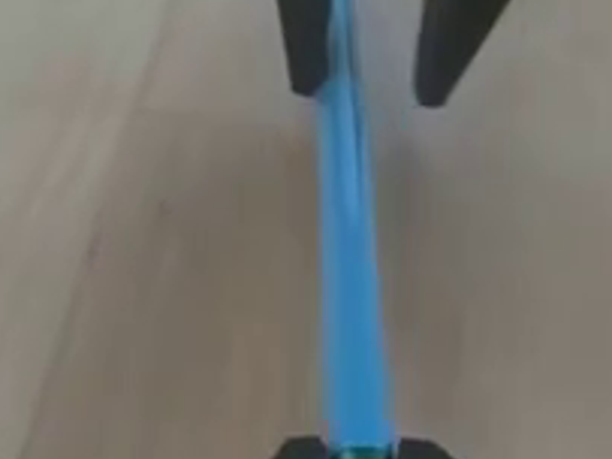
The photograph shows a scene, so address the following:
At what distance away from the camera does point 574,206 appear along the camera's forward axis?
0.533 feet

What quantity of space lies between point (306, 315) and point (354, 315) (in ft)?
0.088

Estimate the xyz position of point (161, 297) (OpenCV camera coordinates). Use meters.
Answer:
(-0.021, 0.010, 0.140)

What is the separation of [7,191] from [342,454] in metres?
0.078

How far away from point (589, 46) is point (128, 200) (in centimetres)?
9.8

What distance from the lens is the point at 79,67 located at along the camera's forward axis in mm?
176

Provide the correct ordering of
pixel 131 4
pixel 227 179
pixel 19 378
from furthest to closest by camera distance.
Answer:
pixel 131 4
pixel 227 179
pixel 19 378

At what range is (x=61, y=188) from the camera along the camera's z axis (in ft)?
0.503

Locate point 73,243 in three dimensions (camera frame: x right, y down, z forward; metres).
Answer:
(-0.035, 0.002, 0.145)

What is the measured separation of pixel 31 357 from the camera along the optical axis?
0.130 meters

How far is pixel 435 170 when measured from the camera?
165 millimetres

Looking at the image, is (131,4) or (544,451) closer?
(544,451)

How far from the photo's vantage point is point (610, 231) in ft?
0.522

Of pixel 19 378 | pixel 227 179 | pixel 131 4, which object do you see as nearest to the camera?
pixel 19 378

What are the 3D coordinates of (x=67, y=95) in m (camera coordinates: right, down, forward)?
(-0.041, -0.023, 0.170)

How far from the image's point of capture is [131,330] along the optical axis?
0.442ft

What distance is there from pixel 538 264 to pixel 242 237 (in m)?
0.046

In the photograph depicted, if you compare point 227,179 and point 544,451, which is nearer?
point 544,451

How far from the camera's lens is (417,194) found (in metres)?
0.161

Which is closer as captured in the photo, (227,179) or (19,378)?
(19,378)

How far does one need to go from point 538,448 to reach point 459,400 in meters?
0.012

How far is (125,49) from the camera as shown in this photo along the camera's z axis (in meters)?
0.181

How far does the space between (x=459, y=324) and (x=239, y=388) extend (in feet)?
0.112
